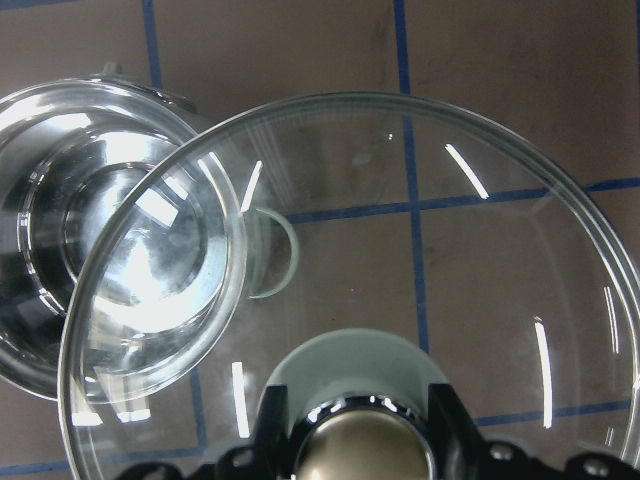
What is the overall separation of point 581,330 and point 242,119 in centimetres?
43.5

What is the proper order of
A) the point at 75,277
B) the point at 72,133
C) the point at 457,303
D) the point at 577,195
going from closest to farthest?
the point at 577,195
the point at 72,133
the point at 75,277
the point at 457,303

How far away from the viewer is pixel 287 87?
45.0 cm

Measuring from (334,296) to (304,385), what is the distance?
32.2 cm

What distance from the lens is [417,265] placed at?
47.0 centimetres

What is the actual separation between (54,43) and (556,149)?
50.1 cm

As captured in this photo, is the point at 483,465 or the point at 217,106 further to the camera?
the point at 217,106

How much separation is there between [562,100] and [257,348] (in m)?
0.386

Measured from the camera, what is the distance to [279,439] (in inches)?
4.70

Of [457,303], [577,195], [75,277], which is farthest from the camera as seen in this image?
[457,303]

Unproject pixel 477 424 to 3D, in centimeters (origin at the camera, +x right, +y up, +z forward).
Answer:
(16.0, -19.8, 48.8)

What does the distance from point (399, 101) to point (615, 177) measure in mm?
365

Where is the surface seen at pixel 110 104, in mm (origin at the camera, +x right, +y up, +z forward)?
(-153, 94, 328)

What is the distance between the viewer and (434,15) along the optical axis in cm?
44.3

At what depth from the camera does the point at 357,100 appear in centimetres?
20.5

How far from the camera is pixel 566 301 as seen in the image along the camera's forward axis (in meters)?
0.474

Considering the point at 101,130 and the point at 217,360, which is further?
the point at 217,360

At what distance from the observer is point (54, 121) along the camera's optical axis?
352mm

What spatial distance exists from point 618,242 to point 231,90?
0.366 m

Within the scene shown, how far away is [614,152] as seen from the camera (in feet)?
1.504

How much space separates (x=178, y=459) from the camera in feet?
1.509

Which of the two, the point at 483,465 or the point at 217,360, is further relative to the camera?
the point at 217,360

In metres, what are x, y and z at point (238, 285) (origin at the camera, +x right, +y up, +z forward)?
(-0.066, -0.037, 0.349)
